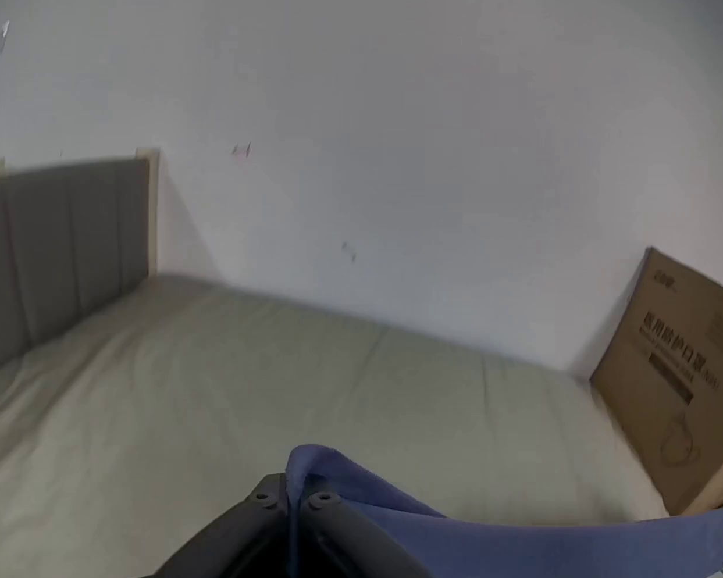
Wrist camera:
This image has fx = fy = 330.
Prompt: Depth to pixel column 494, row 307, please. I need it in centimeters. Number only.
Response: 93.9

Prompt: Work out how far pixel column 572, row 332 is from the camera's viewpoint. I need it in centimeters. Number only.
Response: 96.1

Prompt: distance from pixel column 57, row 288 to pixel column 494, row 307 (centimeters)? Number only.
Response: 115.6

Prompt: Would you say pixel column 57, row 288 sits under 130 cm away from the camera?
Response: Yes.

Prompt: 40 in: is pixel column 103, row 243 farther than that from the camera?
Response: No.

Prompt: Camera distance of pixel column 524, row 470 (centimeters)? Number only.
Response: 52.1

